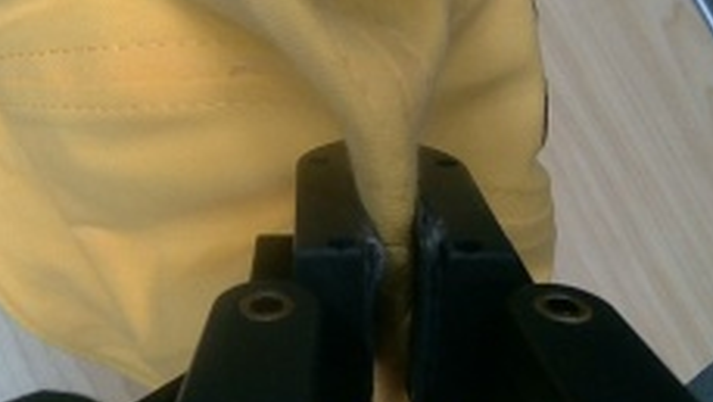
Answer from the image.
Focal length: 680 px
Can you see whether the point at (x=185, y=160) or the point at (x=667, y=172) is farther from the camera?

the point at (x=667, y=172)

Of the point at (x=552, y=26) and the point at (x=312, y=338), which has the smaller depth?

the point at (x=312, y=338)

distance camera the point at (x=471, y=282)
Use inches.

about 3.1 in

Give the depth of the point at (x=618, y=369) relative to the camera. Use inches.

about 2.5 in

From the camera, how far is the point at (x=639, y=297)? Use inches.

about 14.2 in

Checking: how far is the point at (x=185, y=160) from the point at (x=618, y=369)? Use inches.

about 3.3 in

